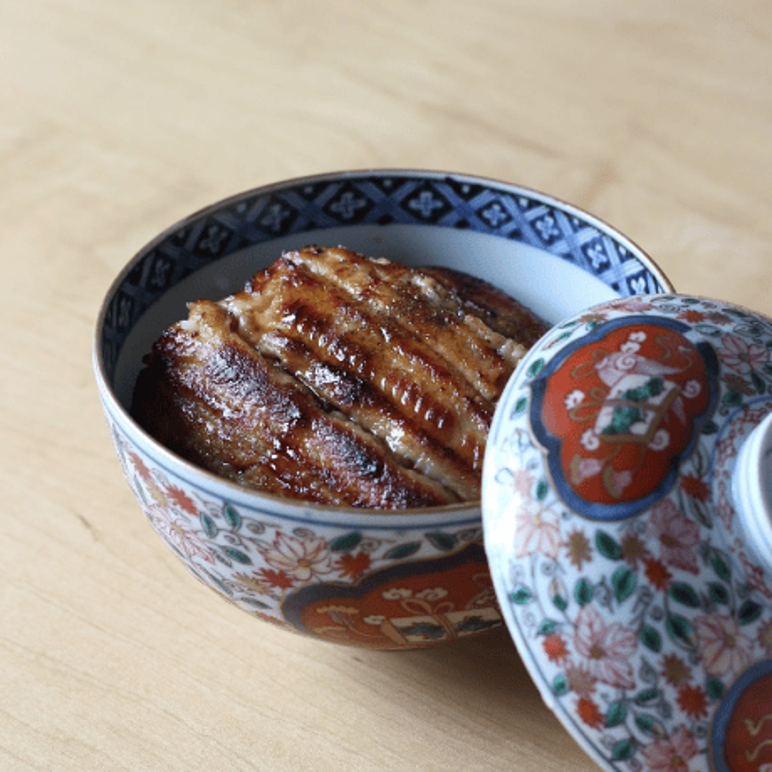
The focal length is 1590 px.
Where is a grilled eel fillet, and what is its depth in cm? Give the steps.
Pixel: (339, 381)
Edges: (135, 395), (517, 361)
Size in the image = √((517 - 135)² + (395 - 361)²) = 384 px
Real size ≈ 9.6 cm
Depth = focal length · real size / size in the image = 1590 · 9.6 / 384 = 39.8 cm
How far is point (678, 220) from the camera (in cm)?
57.6
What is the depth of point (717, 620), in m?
0.323
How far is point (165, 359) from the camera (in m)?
0.408
